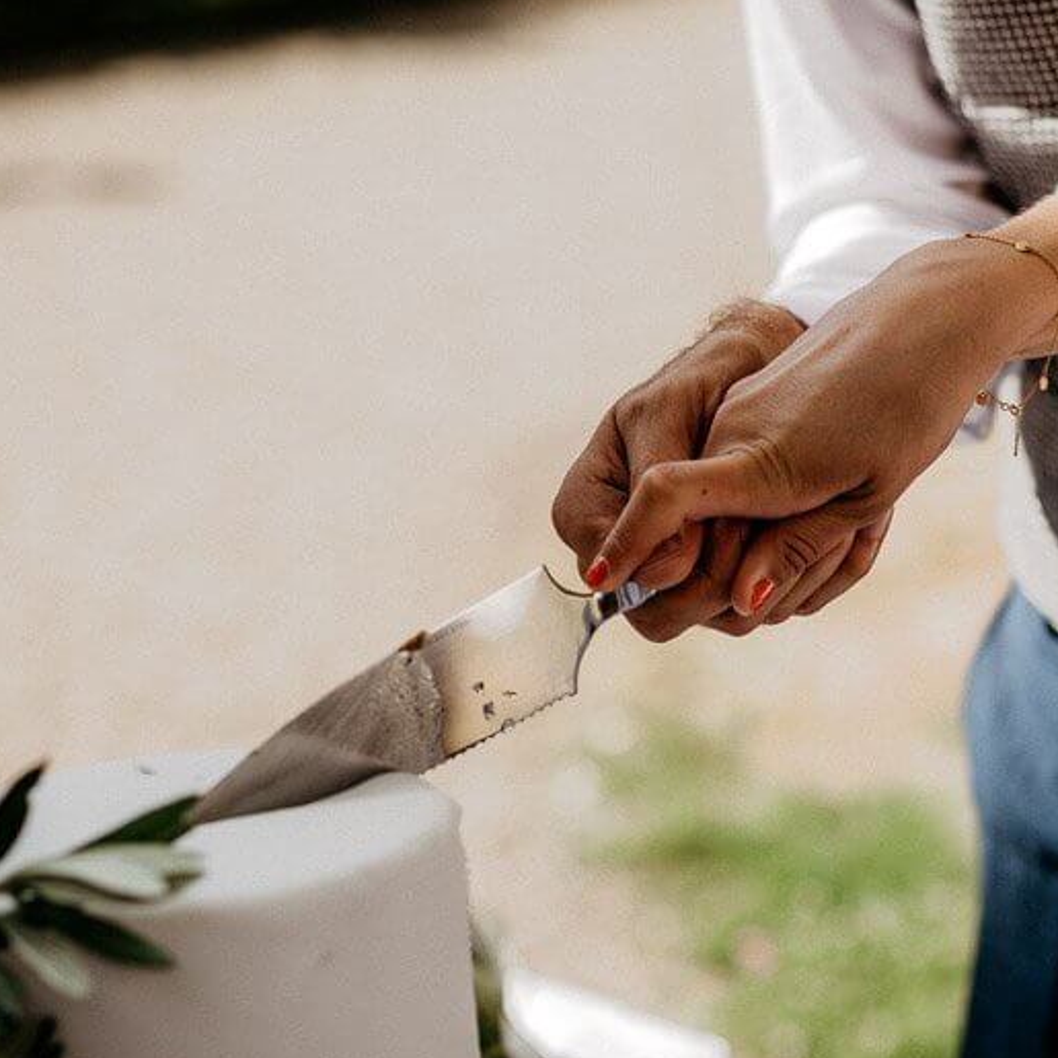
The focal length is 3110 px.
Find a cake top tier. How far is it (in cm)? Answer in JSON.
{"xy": [218, 843], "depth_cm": 88.9}
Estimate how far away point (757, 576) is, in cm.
98.7
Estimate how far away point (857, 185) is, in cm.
124.8
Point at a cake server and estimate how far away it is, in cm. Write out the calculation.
Pixel: (430, 695)
Endpoints: (196, 818), (639, 588)
Size in pixels = √((639 - 196)² + (818 - 588)²) = 499 px
Physical size ≈ 15.1 cm
Depth = focal length · physical size / size in pixels = 3110 · 15.1 / 499 = 94.1 cm
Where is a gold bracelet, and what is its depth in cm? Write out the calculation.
Pixel: (1046, 335)
Endpoints: (1019, 450), (1034, 247)
Size in pixels = √((1034 - 1019)² + (450 - 247)²) = 204 px
Physical size ≈ 6.9 cm
Depth = focal length · physical size / size in pixels = 3110 · 6.9 / 204 = 105.2 cm
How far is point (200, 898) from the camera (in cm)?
85.8
